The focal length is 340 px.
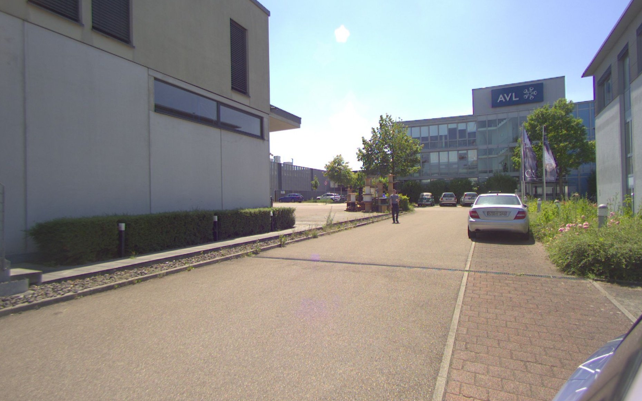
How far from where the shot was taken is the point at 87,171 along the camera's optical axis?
800 centimetres

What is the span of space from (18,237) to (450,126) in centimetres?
4725

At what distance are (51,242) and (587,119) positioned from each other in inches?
1991

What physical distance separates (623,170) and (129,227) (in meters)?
22.8

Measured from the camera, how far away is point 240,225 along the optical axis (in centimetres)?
1110

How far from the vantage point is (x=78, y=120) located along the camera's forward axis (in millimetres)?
7826

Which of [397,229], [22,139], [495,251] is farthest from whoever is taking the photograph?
[397,229]

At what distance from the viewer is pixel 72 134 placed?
25.3 ft

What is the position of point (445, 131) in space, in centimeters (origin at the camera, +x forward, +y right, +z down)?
(4655, 1693, -902)

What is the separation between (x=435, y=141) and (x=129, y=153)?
4461cm

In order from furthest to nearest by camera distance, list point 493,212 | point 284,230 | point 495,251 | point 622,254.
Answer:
point 284,230 → point 493,212 → point 495,251 → point 622,254

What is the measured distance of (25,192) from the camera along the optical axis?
6.91m

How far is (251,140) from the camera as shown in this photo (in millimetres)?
13731

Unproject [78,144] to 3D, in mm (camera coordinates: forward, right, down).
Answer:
(7816, -5609, -1254)

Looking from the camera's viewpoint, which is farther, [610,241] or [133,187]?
[133,187]

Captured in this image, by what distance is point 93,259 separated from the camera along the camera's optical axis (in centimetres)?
698

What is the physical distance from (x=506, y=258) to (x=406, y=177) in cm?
4145

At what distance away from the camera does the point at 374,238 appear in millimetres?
11516

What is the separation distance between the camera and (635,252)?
18.5 ft

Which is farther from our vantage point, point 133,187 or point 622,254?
point 133,187

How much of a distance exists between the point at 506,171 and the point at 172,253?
45361 mm

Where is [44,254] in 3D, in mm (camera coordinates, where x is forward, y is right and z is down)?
(6881, -5611, 1051)

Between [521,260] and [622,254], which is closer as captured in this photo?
[622,254]
